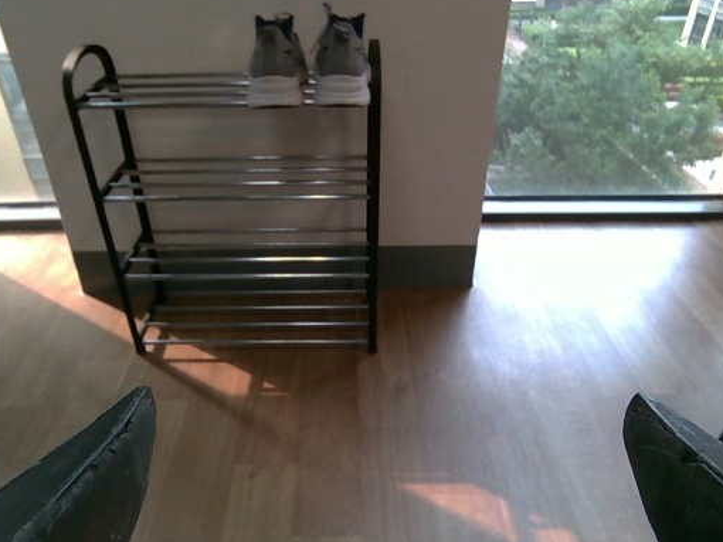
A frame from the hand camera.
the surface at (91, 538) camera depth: 0.08 meters
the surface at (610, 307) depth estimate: 1.25 meters
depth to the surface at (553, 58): 1.49 meters
